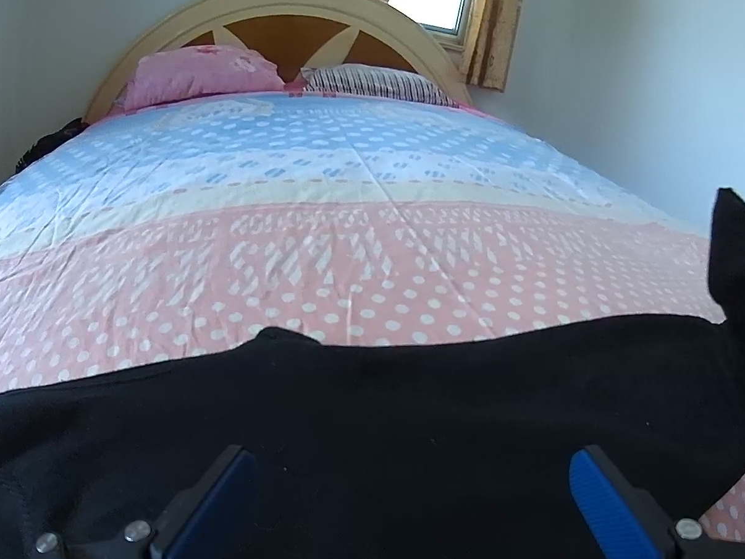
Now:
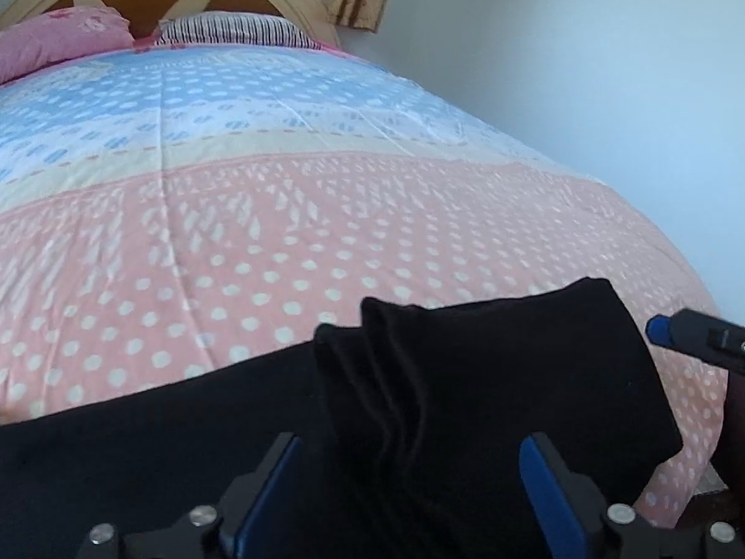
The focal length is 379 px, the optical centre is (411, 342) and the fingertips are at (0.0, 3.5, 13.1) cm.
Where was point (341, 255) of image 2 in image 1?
[559, 281]
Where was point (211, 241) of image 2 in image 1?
[462, 259]
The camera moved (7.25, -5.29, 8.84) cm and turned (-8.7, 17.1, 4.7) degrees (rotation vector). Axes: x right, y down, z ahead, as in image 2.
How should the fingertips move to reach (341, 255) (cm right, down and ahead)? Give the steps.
Same point in image 1: (559, 281)
Lens distortion: too large to triangulate
Depth by eye ≈ 23.6 cm
Right of the camera ≈ -4.5 cm
Down from the camera ≈ -5.6 cm
From the fingertips = (right, down, depth) - fingertips = (-4.5, -5.6, 23.6) - (0.0, 3.5, 13.1) = (-4.5, -9.1, 10.5) cm
Between the fingers? no
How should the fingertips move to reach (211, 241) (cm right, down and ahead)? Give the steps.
Same point in image 1: (462, 259)
Lens distortion: too large to triangulate
Depth by eye ≈ 21.7 cm
Right of the camera ≈ -13.0 cm
Down from the camera ≈ -6.6 cm
From the fingertips = (right, down, depth) - fingertips = (-13.0, -6.6, 21.7) - (0.0, 3.5, 13.1) = (-13.0, -10.1, 8.6) cm
Between the fingers? no
